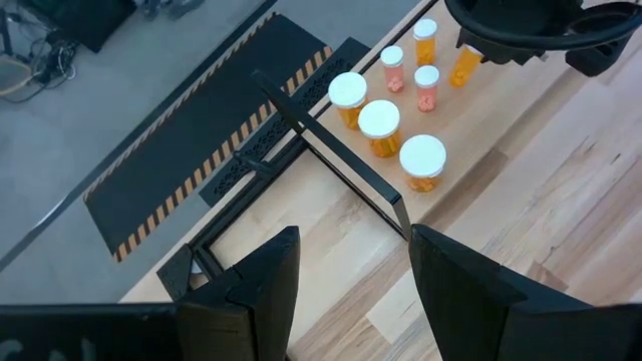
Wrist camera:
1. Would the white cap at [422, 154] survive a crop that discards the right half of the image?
no
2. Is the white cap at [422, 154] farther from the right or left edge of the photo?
left
